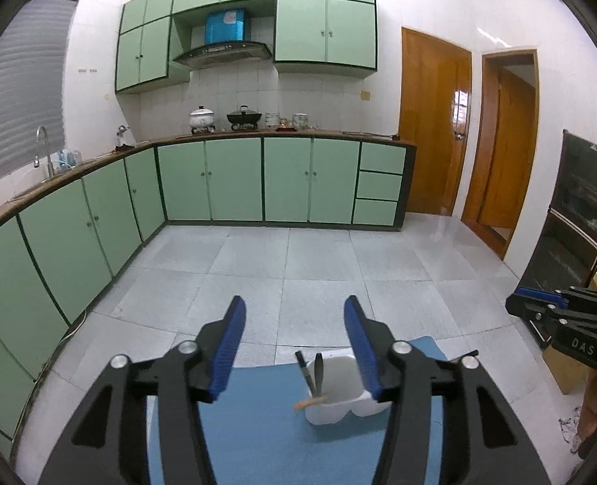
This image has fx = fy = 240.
Question: Roughly how far is the spot at x=189, y=198 from the blue mat near x=254, y=430 in the actual scene? [meters]
Answer: approximately 1.98 metres

Question: Roughly how far is the spot at x=462, y=194 from the spot at x=166, y=246 in the actual scene? [meters]
Answer: approximately 3.11 metres

Question: Roughly how far is the spot at x=336, y=404 from the spot at x=155, y=228 in the actual scene? [meters]
Answer: approximately 2.07 metres

Question: Roughly how far is the spot at x=111, y=181 from the spot at x=224, y=157 in the actual scene? [meters]
Answer: approximately 0.89 metres

Question: What's the distance from my viewpoint to the blue mat near x=254, y=430? [meters]
Answer: approximately 0.30 metres

Question: What's the range from the camera to the spot at x=155, y=228? [meters]
Answer: approximately 1.83 metres

Question: Tell me if the spot at x=224, y=157 is nearer to the camera than 0.86 metres.
Answer: no

Question: distance from camera to the spot at x=189, y=198? [meters]
Answer: approximately 1.94 metres

